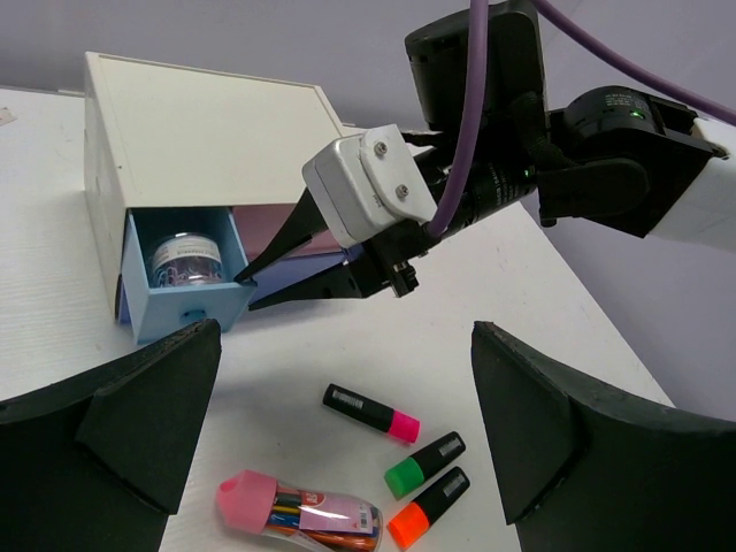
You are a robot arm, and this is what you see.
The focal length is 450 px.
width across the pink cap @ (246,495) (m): 0.043
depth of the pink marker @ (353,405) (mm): 458
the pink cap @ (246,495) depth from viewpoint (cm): 34.3
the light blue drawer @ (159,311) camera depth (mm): 302
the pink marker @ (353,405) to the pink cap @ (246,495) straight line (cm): 14.5
